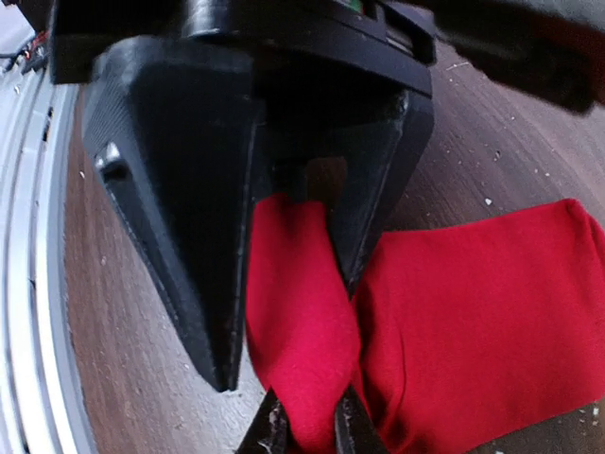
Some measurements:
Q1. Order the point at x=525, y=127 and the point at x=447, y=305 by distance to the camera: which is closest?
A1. the point at x=447, y=305

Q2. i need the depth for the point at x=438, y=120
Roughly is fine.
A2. about 14 cm

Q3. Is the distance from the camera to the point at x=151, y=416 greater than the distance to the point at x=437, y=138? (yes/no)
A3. no

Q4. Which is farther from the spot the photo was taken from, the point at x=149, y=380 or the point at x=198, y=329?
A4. the point at x=149, y=380

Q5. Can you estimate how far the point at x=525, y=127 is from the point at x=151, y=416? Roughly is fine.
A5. about 22 cm

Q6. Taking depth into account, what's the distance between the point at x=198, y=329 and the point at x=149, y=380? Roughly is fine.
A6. about 7 cm

